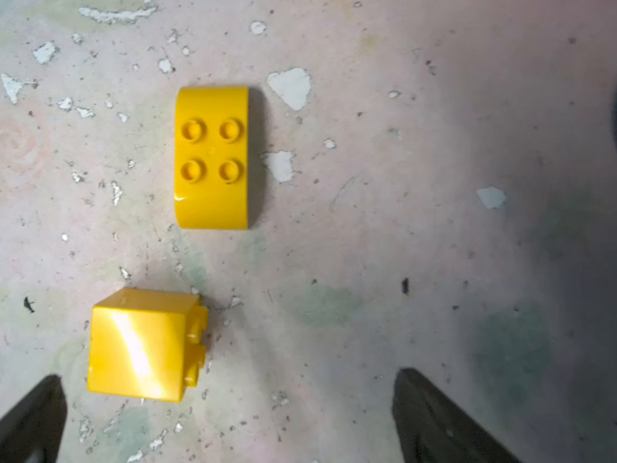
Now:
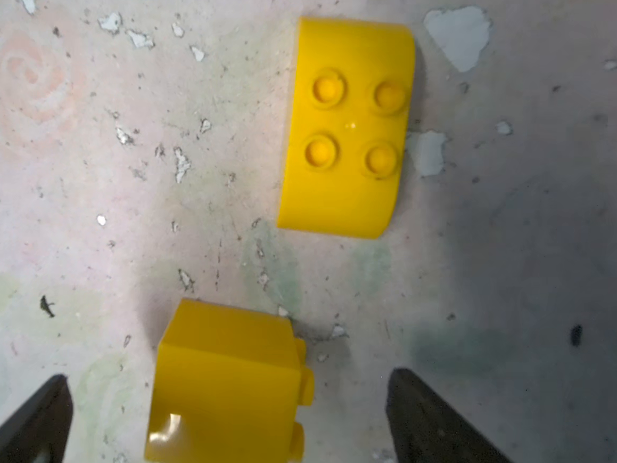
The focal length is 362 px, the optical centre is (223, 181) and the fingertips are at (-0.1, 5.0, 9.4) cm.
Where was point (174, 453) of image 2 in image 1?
[105, 382]
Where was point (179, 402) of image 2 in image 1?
[105, 345]
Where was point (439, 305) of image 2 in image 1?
[304, 273]
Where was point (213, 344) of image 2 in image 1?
[131, 305]
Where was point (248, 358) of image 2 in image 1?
[152, 309]
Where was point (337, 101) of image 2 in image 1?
[199, 137]
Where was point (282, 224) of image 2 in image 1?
[182, 225]
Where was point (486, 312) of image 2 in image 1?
[338, 275]
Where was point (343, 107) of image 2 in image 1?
[204, 140]
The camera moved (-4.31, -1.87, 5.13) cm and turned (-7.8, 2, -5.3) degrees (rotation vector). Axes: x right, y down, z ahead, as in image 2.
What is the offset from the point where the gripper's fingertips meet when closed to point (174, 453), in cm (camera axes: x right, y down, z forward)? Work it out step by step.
Same point in image 1: (105, 382)
Lens distortion: small
With the camera's turn undone = (105, 382) rotated by (7.8, -2, 5.3) degrees = (83, 312)
Disparity in y = 312 - 453 = -141 px
Pixels from centre = 312 - 181 = 131 px
Depth = (focal length · move down - pixels from centre · move ahead) / disparity = (362 · (-1.87) - 131 · 5.13) / (-141) = (-676.94 - 672.03) / (-141) = -1348.97 / (-141) = 9.6 cm
Right of the camera ≈ -1.3 cm
Down from the camera ≈ 6.7 cm
Offset = (right, down, depth) - fingertips = (-1.3, 6.7, 9.6) - (-0.1, 5.0, 9.4) = (-1.2, 1.7, 0.2) cm
Between the fingers? maybe
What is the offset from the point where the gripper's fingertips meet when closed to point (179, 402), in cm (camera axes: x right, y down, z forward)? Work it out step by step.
Same point in image 1: (105, 345)
Lens distortion: small
With the camera's turn undone = (105, 345) rotated by (7.8, -2, 5.3) degrees = (85, 279)
Disparity in y = 279 - 402 = -123 px
Pixels from centre = 279 - 181 = 98 px
Depth = (focal length · move down - pixels from centre · move ahead) / disparity = (362 · (-1.87) - 98 · 5.13) / (-123) = (-676.94 - 502.74) / (-123) = -1179.68 / (-123) = 9.6 cm
Right of the camera ≈ -1.2 cm
Down from the camera ≈ 5.5 cm
Offset = (right, down, depth) - fingertips = (-1.2, 5.5, 9.6) - (-0.1, 5.0, 9.4) = (-1.1, 0.5, 0.2) cm
Between the fingers? yes
